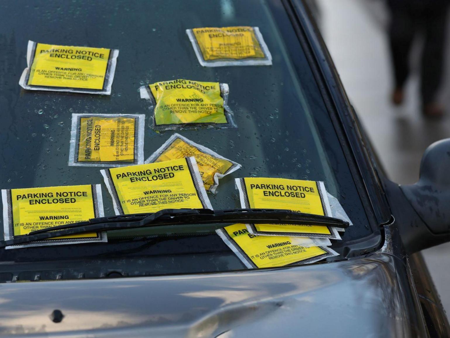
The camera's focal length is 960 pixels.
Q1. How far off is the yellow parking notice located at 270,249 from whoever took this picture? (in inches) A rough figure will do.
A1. 58

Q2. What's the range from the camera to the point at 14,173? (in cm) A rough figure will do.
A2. 154

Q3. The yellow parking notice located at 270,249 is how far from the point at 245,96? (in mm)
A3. 353

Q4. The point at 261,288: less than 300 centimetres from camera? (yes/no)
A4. yes

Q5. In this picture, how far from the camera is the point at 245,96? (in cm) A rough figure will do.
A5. 172

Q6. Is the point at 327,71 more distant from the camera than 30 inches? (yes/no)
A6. yes

